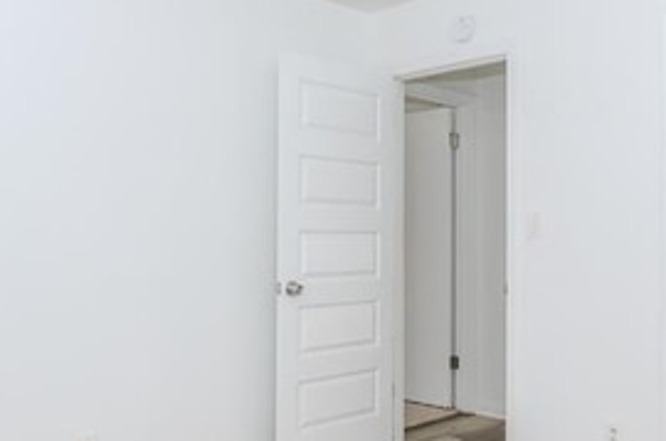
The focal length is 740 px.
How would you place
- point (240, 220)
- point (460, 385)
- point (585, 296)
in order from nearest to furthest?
point (585, 296), point (240, 220), point (460, 385)

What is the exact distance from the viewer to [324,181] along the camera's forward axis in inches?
149

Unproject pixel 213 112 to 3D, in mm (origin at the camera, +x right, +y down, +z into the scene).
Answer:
(-529, -498, 3603)

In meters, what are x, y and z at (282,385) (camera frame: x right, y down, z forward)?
(-0.22, 0.79, 3.60)

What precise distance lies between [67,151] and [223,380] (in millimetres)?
1226

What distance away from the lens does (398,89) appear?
4.13 m

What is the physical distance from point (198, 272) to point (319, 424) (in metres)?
0.96

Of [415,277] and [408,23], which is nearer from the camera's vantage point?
[408,23]

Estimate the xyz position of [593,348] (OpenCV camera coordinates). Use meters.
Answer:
(1.13, 0.56, 3.08)

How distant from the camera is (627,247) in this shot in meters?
2.96

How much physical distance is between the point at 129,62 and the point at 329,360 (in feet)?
5.42

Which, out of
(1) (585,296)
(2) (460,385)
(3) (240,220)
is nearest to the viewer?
(1) (585,296)

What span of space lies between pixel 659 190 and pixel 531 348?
96 centimetres

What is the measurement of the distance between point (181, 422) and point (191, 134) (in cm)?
129

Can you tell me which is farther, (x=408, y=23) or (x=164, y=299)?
(x=408, y=23)

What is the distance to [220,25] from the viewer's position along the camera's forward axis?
3.65 m

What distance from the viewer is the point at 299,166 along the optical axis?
369 centimetres

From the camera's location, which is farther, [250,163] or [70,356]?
[250,163]

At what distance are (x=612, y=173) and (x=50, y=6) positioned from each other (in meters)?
2.36

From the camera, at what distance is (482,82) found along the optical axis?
486 cm

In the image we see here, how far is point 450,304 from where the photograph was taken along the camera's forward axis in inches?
196

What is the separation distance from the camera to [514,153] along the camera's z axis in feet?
11.2

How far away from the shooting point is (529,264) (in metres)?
3.36
